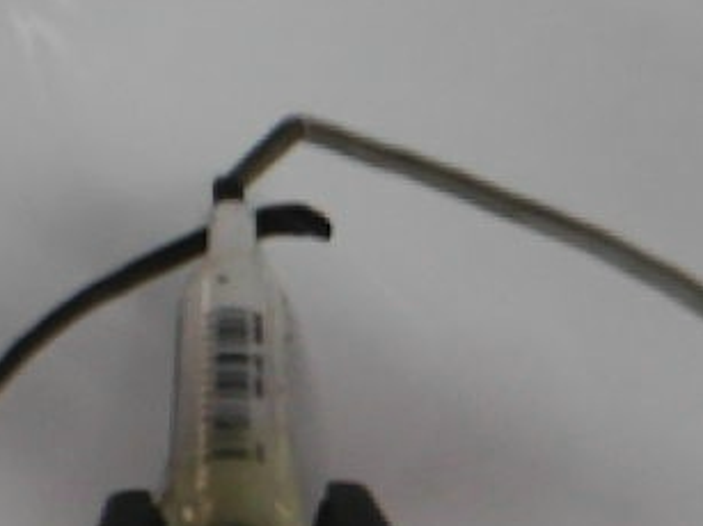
(1) Report the point-to-point distance between pixel <145, 403> and pixel <95, 264>. Answer in centimetres.
Solution: About 2.2 cm.
(2) Which lies at a shorter distance from the camera: pixel <111, 307> or pixel <253, 522>?
Solution: Pixel <253, 522>.
(3) I want to know how far pixel <635, 380> is from the camera. Answer in centimetres.
Solution: About 14.7 cm.
